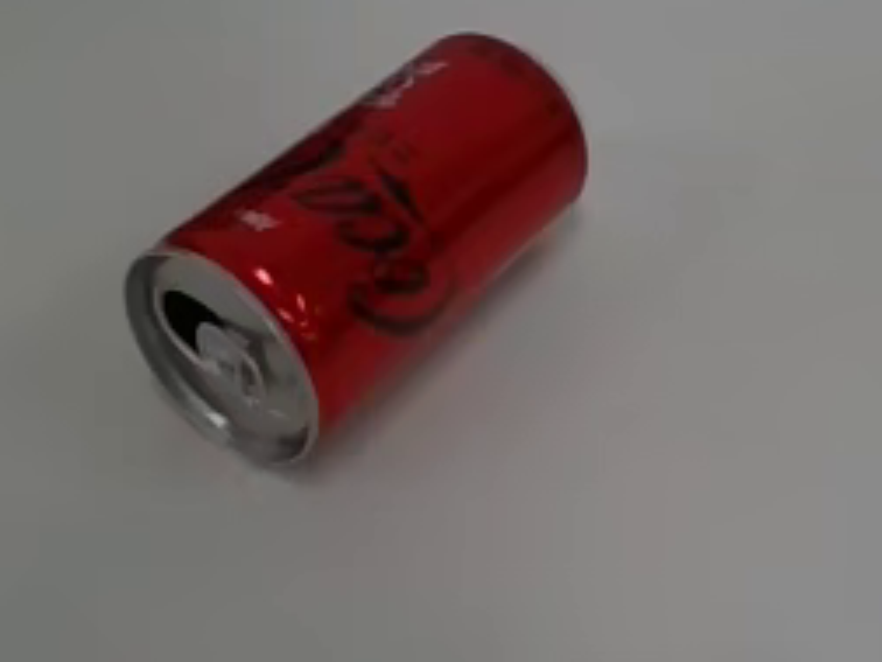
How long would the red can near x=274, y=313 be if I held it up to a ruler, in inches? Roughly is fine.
4 inches
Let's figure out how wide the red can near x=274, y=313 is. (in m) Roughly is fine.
0.05 metres
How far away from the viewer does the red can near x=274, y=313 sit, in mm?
259 millimetres
